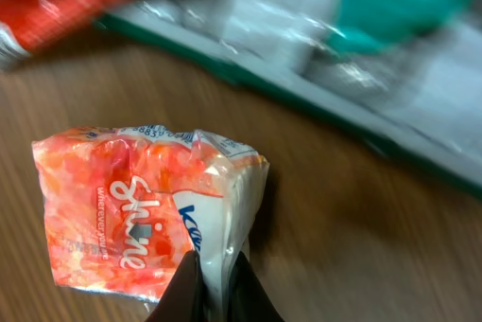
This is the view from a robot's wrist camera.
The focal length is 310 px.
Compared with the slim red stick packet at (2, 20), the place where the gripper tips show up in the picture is lower.
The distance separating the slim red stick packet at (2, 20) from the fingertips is 10.7 centimeters.
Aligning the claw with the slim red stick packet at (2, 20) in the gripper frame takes 7.2 centimeters to the left and 6.9 centimeters up.
